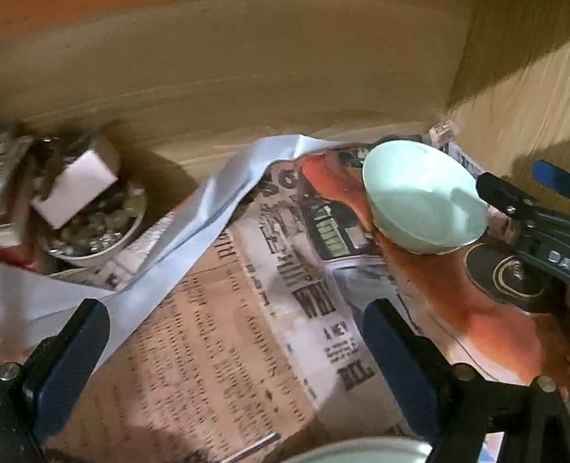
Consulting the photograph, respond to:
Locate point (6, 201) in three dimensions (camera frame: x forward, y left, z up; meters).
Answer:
(0.180, 0.201, 0.019)

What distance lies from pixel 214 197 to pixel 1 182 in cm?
19.0

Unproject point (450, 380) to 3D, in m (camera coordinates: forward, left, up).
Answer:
(0.073, -0.044, -0.039)

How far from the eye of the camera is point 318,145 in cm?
37.5

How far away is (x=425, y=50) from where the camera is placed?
13.26 inches

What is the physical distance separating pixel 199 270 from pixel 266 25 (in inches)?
8.96

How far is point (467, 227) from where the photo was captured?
0.32 meters

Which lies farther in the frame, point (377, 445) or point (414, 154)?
point (414, 154)

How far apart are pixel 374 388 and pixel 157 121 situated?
30.1cm

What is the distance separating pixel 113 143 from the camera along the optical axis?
28.2 centimetres

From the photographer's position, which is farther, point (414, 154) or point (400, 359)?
point (414, 154)

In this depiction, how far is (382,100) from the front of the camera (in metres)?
0.38

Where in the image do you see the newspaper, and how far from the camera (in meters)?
(215, 336), 0.249 meters

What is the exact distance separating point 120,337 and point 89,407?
64 mm

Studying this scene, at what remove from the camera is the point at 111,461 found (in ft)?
0.55

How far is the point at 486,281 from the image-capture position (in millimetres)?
305

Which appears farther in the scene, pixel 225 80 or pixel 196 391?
pixel 225 80

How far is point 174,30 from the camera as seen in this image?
0.754 ft
